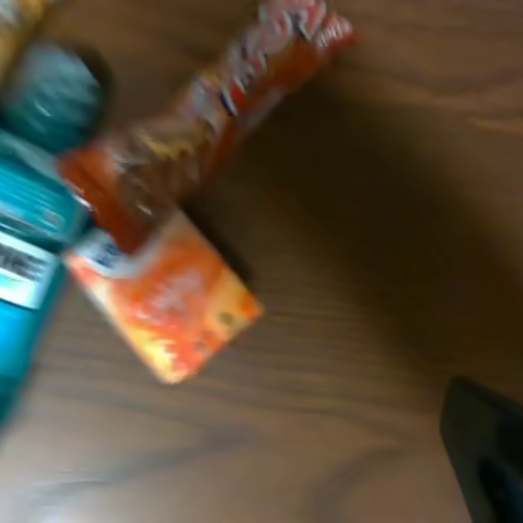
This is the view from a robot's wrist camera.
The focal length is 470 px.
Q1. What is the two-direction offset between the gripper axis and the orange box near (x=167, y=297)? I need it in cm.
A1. 1.2 to the left, 2.8 down

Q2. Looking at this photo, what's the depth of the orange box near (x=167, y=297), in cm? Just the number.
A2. 20.3

